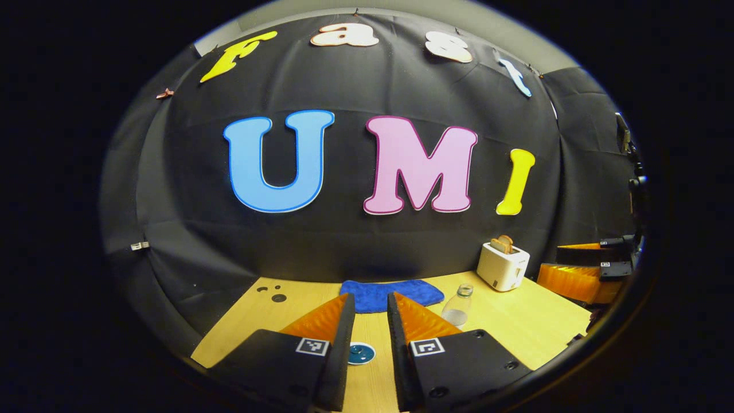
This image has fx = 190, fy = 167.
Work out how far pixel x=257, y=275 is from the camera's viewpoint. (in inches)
About 24.0 in from the camera.
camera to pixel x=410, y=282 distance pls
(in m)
0.615 m, roughly.
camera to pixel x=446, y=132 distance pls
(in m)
It's 0.469 m away.
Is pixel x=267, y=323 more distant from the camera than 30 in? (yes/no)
no
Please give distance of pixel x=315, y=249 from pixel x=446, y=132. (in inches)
The distance is about 23.0 in.
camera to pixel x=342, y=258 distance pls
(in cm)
Its depth is about 57.4 cm.
